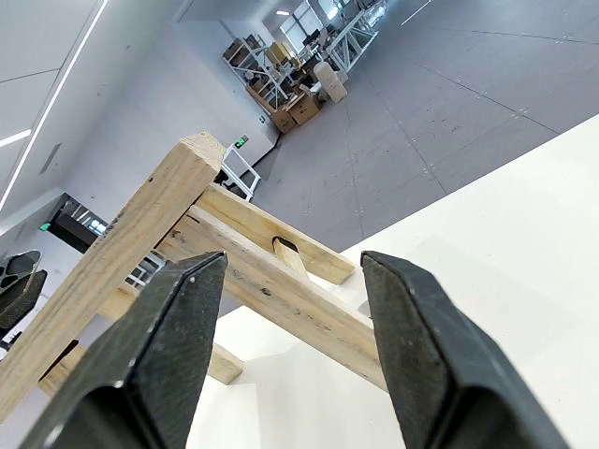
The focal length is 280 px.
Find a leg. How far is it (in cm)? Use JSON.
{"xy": [123, 243], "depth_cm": 16.3}
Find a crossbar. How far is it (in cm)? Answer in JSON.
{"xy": [282, 291], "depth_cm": 19.1}
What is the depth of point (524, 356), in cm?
20.4
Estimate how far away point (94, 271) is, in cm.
16.9
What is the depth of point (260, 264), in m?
0.181
